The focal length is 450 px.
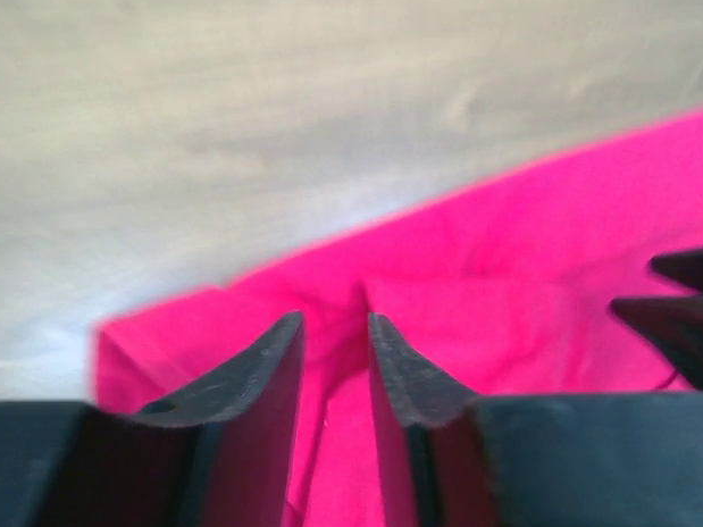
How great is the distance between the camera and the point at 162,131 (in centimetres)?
24.1

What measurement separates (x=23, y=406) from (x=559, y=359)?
0.973ft

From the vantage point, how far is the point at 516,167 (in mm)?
307

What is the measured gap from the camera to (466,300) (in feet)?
0.872

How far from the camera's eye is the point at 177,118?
24.4cm

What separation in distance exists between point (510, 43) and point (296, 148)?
18.5 cm

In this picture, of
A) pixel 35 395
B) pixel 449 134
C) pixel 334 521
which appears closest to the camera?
pixel 35 395

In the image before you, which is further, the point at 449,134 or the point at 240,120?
the point at 449,134

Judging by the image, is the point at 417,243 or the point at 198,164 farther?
the point at 417,243

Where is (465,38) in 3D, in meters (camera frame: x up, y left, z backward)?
(0.158, -0.080, -0.312)

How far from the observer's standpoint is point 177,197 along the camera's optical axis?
0.782ft

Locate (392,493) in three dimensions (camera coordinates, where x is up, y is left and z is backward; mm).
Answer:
(-40, -7, -76)

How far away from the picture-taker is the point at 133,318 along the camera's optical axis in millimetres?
208

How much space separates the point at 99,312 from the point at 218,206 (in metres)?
0.081

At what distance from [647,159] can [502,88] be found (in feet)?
0.433

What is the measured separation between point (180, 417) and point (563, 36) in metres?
0.388

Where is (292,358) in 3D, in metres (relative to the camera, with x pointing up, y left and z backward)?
(-0.027, 0.017, -0.127)

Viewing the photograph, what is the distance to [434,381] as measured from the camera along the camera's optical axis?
87 mm

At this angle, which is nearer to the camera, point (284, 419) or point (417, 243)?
point (284, 419)

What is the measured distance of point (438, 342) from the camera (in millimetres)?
259

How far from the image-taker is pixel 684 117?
0.363 meters

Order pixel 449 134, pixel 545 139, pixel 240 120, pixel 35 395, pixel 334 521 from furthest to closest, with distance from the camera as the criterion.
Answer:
1. pixel 545 139
2. pixel 449 134
3. pixel 240 120
4. pixel 334 521
5. pixel 35 395

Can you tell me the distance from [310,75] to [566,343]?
23.4 centimetres
